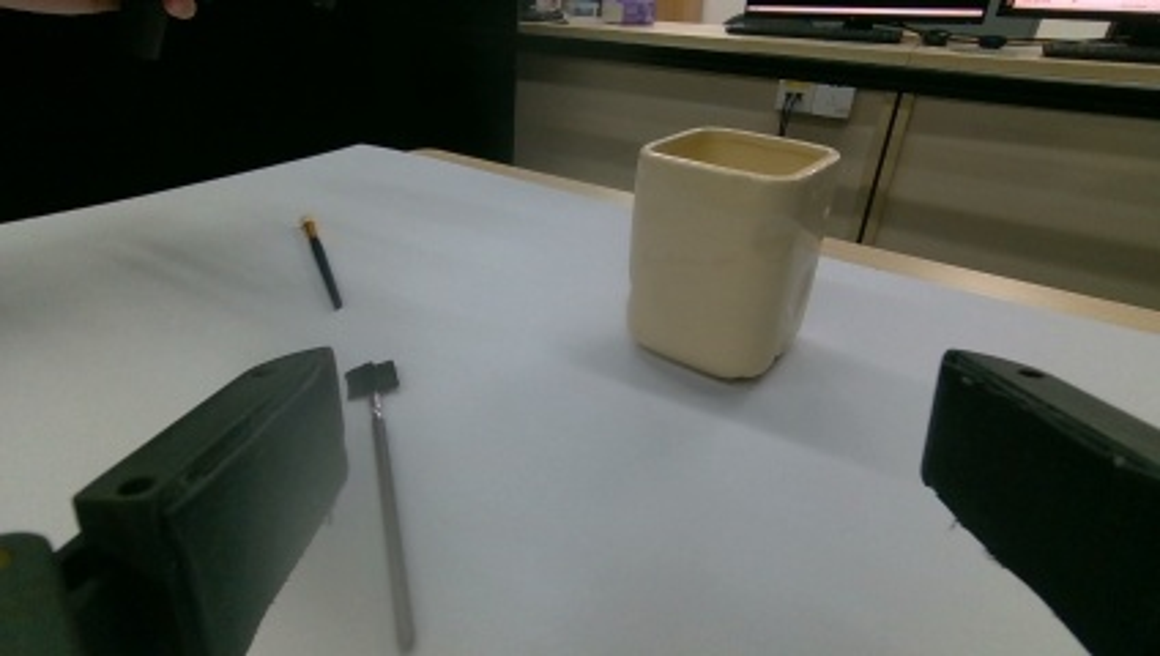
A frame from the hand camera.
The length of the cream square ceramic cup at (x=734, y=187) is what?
It's about 13.3 cm long.
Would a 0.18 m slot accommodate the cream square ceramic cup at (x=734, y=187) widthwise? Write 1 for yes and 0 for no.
1
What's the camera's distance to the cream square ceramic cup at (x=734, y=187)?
That's 25.7 cm.
